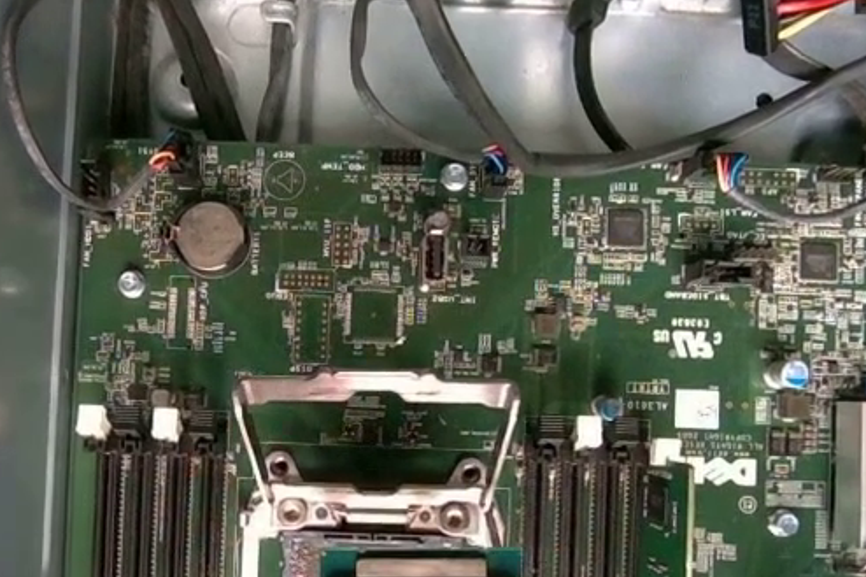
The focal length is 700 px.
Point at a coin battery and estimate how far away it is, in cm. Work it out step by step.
Pixel: (209, 239)
Endpoints: (181, 205), (240, 263)
Size in the image = √((240 - 181)² + (263 - 205)²) = 83 px
Physical size ≈ 2.3 cm
Depth = focal length · physical size / size in the image = 700 · 2.3 / 83 = 19.4 cm
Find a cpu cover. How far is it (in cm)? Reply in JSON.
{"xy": [377, 384], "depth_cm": 19.7}
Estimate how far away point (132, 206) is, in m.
0.206
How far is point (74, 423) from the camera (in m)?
0.204
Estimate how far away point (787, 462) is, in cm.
20.3
